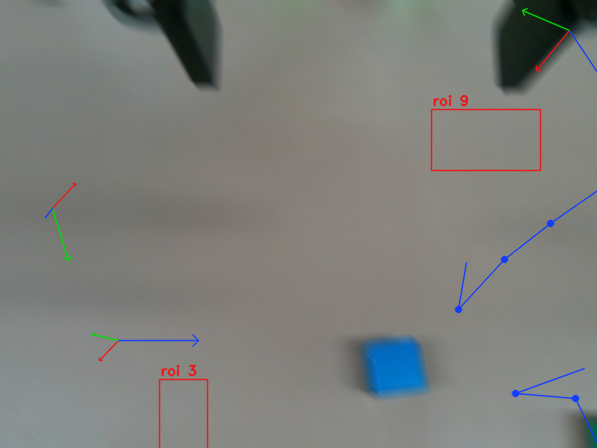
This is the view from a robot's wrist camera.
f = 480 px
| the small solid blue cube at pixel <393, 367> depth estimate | 46.8 cm |
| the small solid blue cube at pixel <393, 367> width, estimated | 5.6 cm |
